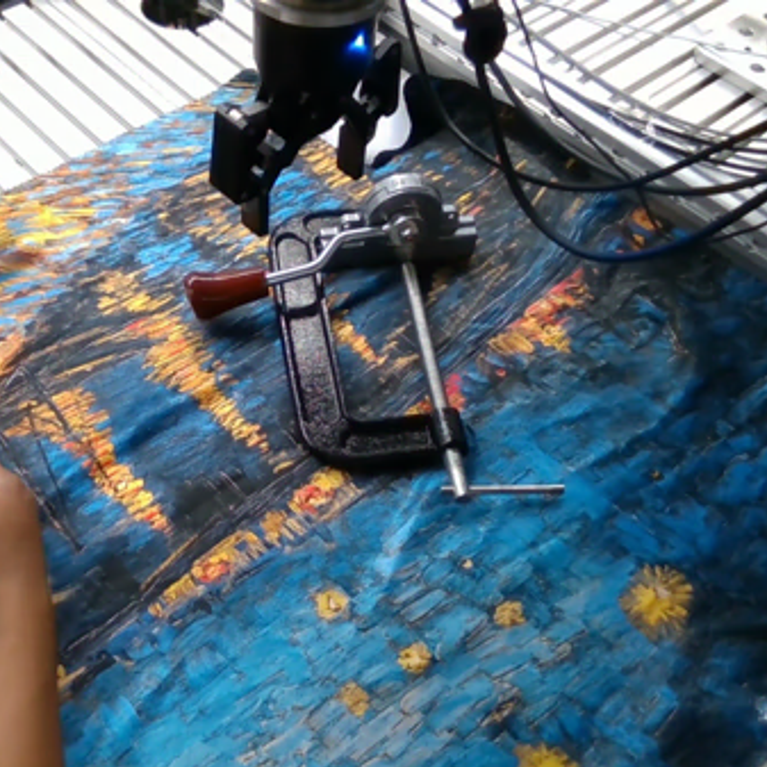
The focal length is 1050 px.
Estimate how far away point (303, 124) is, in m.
0.665
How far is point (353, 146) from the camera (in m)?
0.745
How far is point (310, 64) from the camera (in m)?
0.622
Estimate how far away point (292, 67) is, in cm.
62.7
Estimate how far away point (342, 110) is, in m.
0.689
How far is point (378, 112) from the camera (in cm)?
73.3
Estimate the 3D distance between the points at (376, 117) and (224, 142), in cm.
13.4
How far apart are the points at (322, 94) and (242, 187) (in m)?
0.078
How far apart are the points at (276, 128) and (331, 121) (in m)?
0.047
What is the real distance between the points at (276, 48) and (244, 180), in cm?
8.5
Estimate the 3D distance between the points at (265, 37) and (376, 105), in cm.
13.0
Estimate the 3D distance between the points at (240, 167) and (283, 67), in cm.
6.6
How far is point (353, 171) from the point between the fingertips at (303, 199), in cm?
4.4
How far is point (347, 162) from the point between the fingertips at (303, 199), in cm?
4.4
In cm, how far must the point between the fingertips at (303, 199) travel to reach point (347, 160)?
4.5
